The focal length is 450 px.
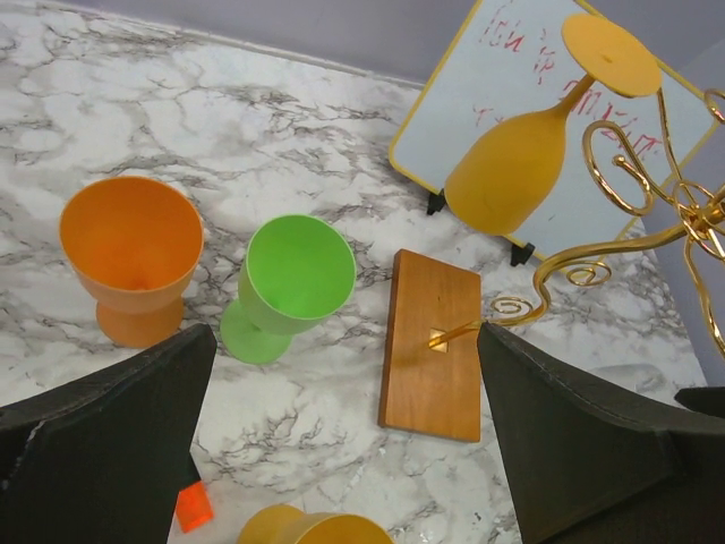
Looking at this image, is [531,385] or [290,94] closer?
[531,385]

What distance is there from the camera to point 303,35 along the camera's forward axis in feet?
2.018

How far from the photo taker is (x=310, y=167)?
0.566 m

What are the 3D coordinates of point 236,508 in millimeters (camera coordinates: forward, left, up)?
(391, 116, -205)

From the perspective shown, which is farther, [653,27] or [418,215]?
[653,27]

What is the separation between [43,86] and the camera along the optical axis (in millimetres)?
462

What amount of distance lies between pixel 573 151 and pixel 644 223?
1.224 ft

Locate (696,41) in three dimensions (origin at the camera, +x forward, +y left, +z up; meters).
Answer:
(0.756, -0.567, 0.406)

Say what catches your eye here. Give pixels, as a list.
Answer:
- green glass (289, 283)
- orange glass (130, 255)

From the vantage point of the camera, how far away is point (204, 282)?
455mm

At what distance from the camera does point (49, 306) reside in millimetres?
389

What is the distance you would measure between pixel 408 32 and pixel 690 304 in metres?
0.667

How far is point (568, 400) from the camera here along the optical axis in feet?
0.280

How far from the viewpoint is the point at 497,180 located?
364mm

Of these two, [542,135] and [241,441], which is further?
[241,441]

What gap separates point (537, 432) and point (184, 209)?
0.279 metres

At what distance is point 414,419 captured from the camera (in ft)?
1.546

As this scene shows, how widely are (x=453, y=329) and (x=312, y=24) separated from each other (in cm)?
45.2
